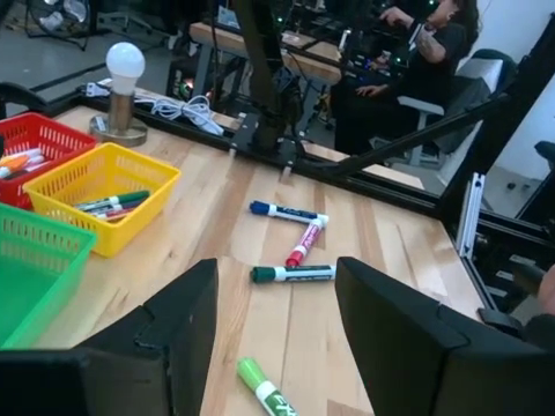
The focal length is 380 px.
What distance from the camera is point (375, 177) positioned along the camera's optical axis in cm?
76.4

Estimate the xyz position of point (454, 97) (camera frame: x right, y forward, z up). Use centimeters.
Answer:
(98.9, 218.3, 61.8)

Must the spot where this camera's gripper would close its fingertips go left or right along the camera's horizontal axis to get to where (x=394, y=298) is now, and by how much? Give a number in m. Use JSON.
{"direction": "right", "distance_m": 0.023}

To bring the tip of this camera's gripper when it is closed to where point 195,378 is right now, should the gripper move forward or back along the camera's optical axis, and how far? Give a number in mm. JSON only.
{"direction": "back", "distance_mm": 33}

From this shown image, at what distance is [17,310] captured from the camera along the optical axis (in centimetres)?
30.5

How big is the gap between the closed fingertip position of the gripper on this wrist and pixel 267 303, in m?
0.312

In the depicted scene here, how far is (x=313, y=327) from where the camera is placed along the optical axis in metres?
0.403

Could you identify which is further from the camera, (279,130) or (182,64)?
(182,64)

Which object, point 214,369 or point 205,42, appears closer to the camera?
point 214,369

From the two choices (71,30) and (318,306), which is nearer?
(318,306)

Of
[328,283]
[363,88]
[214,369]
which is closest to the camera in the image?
[214,369]

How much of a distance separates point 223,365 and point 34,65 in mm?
3714

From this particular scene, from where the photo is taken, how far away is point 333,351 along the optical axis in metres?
0.384

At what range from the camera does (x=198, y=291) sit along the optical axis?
80 mm

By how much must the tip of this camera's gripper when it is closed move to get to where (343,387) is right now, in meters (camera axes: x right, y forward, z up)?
(0.061, 0.242, -0.147)

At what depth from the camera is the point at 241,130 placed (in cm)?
75.3

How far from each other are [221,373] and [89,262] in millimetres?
180

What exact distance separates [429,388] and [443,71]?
94.45 inches

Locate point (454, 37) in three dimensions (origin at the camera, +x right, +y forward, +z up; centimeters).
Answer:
(94.2, 207.7, 90.9)

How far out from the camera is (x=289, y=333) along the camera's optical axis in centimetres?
38.6

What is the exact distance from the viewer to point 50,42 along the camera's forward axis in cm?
369.7

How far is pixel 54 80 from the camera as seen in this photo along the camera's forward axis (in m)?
2.935

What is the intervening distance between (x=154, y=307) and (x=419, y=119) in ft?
7.783

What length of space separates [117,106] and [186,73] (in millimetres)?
2107

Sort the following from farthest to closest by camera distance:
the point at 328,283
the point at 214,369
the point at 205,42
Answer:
the point at 205,42 > the point at 328,283 > the point at 214,369

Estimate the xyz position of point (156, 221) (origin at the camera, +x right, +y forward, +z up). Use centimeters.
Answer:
(-15.5, 46.8, -1.7)

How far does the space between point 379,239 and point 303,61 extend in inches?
57.66
